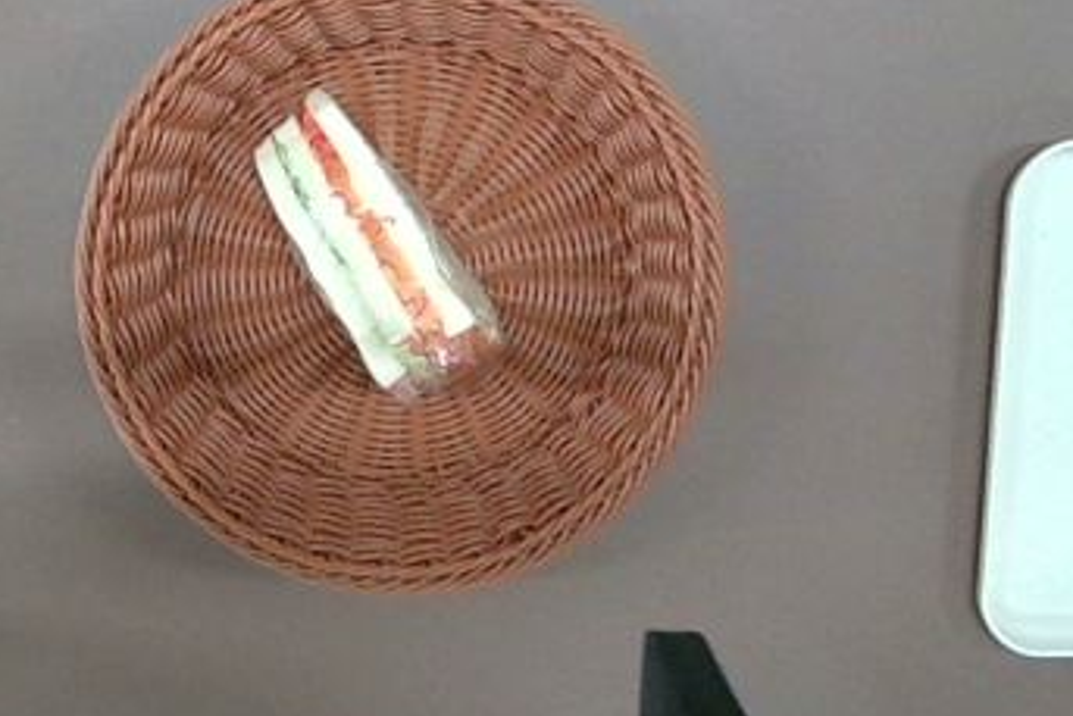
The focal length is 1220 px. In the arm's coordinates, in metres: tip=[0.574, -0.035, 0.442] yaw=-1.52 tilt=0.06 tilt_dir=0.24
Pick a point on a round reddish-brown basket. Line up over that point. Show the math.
Round reddish-brown basket: pixel (157, 354)
Spot straight below the gripper: (359, 307)
Offset right in the image: about -0.100 m
Offset up in the image: about -0.034 m
Image right, in the arm's axes = (cos(yaw), sin(yaw)) = (cos(-1.52), sin(-1.52)) = (0.051, -0.999)
Image up, in the arm's axes = (-sin(yaw), cos(yaw)) = (0.999, 0.051)
Move = offset right * image right + offset up * image up = -0.100 * (0.051, -0.999) + (-0.034) * (0.999, 0.051) = (-0.039, 0.098) m
New position = tip + move = (0.574, -0.035) + (-0.039, 0.098) = (0.535, 0.063) m
Length of the move = sqrt((-0.039)^2 + 0.098^2) = 0.105 m
Already lined up (within 0.02 m)? 0.105 >= 0.02, so no
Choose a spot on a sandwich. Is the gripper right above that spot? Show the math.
Sandwich: pixel (376, 245)
Spot straight below the gripper: (359, 307)
Offset right in the image: about 0.007 m
Offset up in the image: about 0.024 m
Image right, in the arm's axes = (cos(yaw), sin(yaw)) = (cos(-1.52), sin(-1.52)) = (0.051, -0.999)
Image up, in the arm's axes = (-sin(yaw), cos(yaw)) = (0.999, 0.051)
Move = offset right * image right + offset up * image up = 0.007 * (0.051, -0.999) + 0.024 * (0.999, 0.051) = (0.024, -0.006) m
New position = tip + move = (0.574, -0.035) + (0.024, -0.006) = (0.598, -0.041) m
Length of the move = sqrt(0.024^2 + (-0.006)^2) = 0.025 m
Lined up (within 0.02 m)? 0.025 >= 0.02, so no
